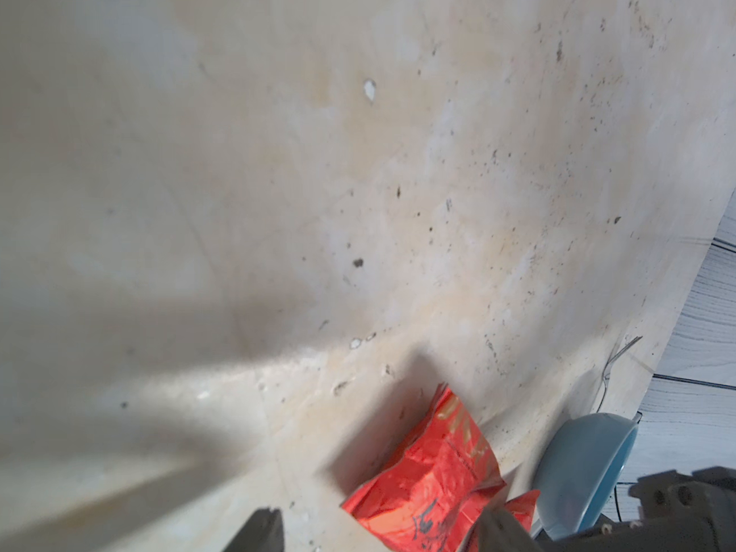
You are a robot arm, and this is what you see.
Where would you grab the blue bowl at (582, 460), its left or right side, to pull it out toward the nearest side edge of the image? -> Right.
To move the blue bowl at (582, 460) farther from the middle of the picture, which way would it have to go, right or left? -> Right.
